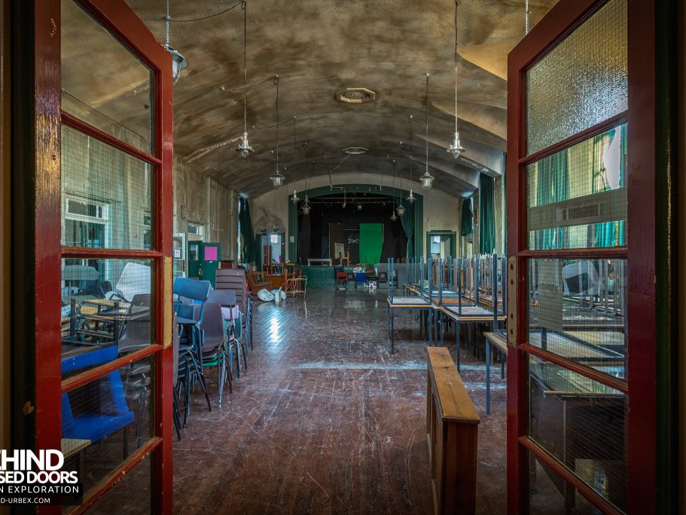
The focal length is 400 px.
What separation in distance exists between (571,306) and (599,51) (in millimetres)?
820

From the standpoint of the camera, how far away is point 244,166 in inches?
482

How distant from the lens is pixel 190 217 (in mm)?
10223

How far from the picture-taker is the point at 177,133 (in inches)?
308

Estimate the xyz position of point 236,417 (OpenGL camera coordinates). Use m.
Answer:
(-0.76, -1.15, -2.86)

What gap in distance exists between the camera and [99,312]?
4.56ft

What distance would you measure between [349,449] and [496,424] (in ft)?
3.65

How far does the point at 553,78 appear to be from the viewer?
1.37 m

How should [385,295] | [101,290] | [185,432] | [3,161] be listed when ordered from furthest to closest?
[385,295], [185,432], [101,290], [3,161]

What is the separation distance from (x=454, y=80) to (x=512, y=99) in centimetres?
576

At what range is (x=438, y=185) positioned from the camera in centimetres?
1572

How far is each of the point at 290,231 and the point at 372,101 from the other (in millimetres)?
9245

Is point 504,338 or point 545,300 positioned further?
point 504,338

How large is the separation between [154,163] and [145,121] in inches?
6.0

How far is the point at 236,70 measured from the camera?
6181mm

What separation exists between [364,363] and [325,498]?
97.6 inches

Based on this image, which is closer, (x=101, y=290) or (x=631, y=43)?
(x=631, y=43)

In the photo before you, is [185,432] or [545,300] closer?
[545,300]

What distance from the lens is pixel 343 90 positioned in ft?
24.7

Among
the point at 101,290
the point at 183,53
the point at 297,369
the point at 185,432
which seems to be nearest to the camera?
the point at 101,290

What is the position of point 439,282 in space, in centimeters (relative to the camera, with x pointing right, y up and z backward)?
(119, -31, -492)

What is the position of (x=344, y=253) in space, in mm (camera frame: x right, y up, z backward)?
(86, 203, -21531)

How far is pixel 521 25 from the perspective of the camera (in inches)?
189
